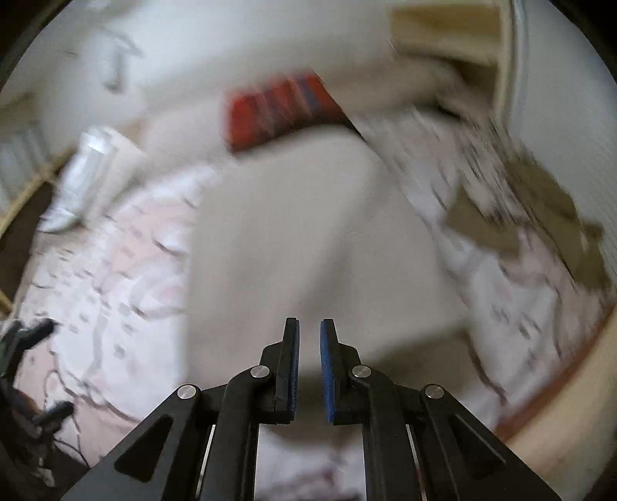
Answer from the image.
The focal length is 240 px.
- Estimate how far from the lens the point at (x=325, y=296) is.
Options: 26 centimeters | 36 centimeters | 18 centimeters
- 18 centimeters
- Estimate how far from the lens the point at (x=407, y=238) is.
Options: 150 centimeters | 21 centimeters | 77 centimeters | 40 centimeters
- 21 centimeters
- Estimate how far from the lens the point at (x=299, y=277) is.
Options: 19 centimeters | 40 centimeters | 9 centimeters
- 19 centimeters
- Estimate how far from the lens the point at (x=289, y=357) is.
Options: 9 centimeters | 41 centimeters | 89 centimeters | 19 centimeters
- 9 centimeters
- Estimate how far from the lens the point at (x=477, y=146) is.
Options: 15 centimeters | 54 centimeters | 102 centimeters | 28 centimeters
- 54 centimeters
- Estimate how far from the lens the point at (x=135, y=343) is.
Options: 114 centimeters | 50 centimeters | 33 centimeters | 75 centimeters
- 33 centimeters
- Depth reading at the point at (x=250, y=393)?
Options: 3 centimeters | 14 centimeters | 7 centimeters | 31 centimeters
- 7 centimeters
